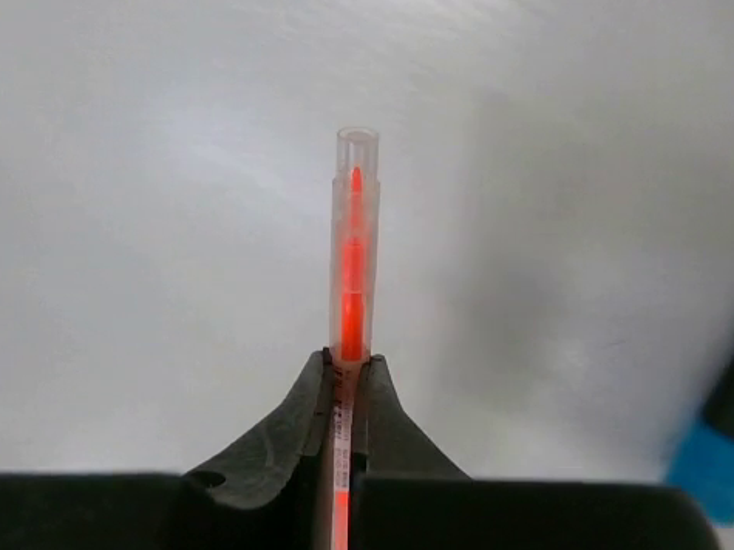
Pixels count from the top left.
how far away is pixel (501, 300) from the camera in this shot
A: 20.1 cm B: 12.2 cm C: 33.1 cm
A
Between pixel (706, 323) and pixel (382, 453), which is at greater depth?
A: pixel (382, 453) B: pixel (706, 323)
B
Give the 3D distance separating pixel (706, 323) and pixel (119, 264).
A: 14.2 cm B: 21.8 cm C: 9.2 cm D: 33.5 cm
B
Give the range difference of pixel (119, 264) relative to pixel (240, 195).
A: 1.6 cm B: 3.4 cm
B
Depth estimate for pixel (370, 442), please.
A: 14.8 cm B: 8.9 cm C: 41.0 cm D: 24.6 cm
B
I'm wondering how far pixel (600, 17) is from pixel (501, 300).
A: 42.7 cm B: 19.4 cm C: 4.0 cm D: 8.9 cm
D
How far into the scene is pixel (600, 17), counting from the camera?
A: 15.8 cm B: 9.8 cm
A
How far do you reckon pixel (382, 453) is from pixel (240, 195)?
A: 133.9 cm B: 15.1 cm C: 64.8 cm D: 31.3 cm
B
